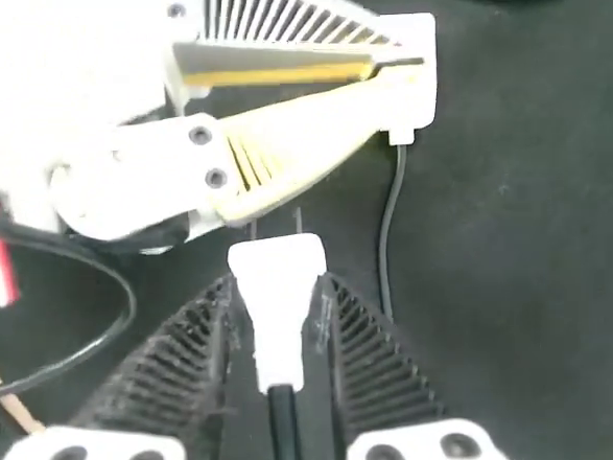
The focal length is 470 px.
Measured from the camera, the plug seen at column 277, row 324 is 12.1 cm away.
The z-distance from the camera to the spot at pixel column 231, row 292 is 11.9 cm.
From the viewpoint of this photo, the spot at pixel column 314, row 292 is 12.6 cm away.
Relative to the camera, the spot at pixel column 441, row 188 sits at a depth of 25.1 cm.
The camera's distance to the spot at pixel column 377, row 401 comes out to 8.9 cm.
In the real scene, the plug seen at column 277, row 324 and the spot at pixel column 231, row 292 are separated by 1.4 cm, point to point.
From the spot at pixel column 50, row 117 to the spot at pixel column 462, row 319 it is 22.6 cm.
